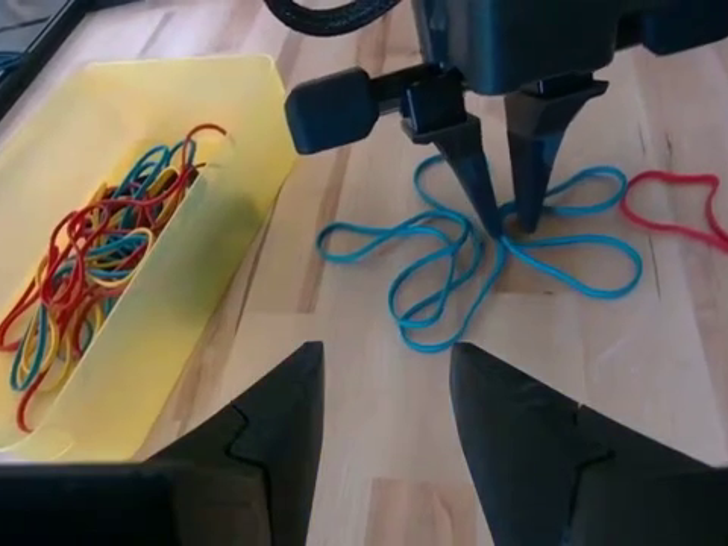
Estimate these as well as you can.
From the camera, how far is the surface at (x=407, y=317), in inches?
9.8in
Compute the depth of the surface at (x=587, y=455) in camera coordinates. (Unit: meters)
0.061m
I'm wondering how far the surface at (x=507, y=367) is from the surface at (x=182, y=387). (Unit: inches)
8.3in
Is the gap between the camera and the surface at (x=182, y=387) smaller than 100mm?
No
